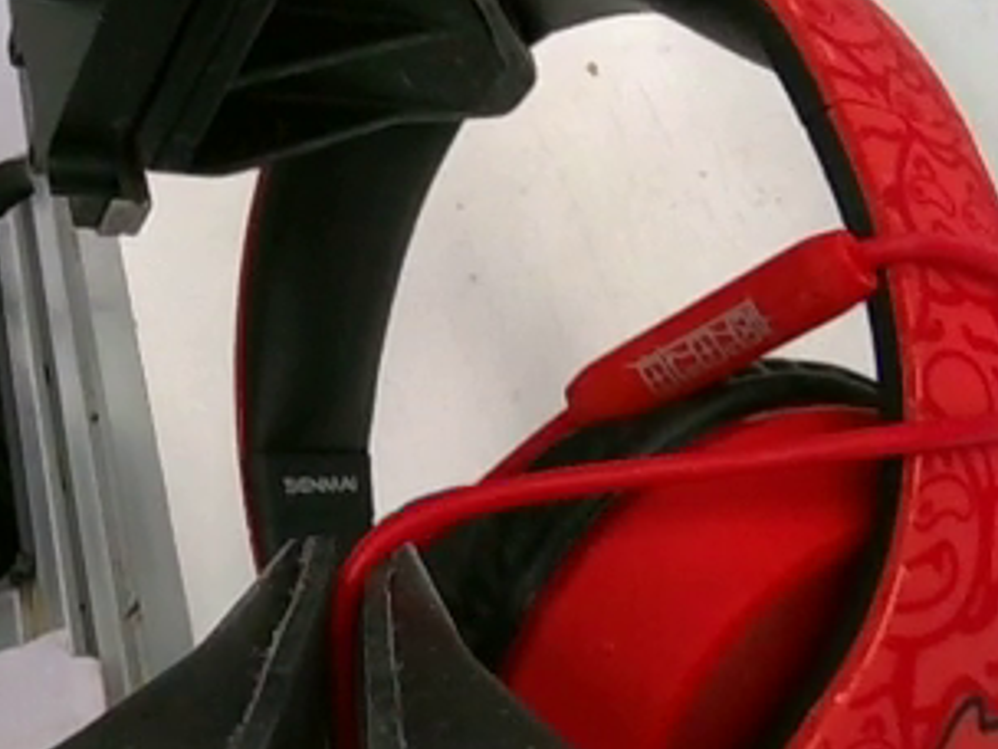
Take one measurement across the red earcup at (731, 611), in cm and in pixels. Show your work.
Actual span ≈ 2.9 cm
Endpoints: (610, 514), (807, 672)
Apparent span = √((807 − 610)² + (672 − 514)²) = 253 px
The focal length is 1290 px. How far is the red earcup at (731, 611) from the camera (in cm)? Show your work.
Depth = focal length × actual span ÷ apparent span = 1290 × 2.9 ÷ 253 = 14.8 cm
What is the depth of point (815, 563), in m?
0.145
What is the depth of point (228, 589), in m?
0.123
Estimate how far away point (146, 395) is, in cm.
51.1
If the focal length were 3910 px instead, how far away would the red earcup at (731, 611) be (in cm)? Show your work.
Depth = focal length × actual span ÷ apparent span = 3910 × 2.9 ÷ 253 = 44.8 cm
